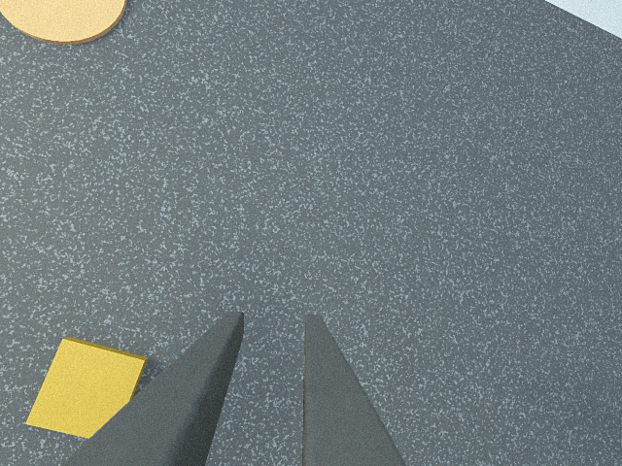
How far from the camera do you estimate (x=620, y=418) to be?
0.340 m

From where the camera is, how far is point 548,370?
331 mm

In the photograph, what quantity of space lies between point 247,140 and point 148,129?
82 millimetres

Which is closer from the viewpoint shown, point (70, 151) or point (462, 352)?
point (70, 151)

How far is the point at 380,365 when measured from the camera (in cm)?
29.8

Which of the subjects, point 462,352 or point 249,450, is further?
point 462,352

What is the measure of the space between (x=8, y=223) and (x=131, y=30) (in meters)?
0.187

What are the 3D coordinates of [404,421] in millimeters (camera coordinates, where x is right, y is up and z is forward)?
(81, -163, 295)

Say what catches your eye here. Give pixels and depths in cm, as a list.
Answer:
- tile [86, 387]: 24.3 cm

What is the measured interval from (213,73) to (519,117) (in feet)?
1.043

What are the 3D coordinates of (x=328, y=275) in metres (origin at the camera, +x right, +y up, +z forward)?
(0.015, -0.037, 0.301)

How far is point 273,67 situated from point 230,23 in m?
0.056

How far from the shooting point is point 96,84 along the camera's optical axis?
284mm

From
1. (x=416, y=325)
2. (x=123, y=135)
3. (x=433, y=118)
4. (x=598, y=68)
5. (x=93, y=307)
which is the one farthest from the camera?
(x=598, y=68)

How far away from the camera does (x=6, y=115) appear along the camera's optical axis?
0.876ft

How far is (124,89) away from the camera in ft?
0.946

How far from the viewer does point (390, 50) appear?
34.8cm

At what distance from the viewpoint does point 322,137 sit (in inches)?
12.54
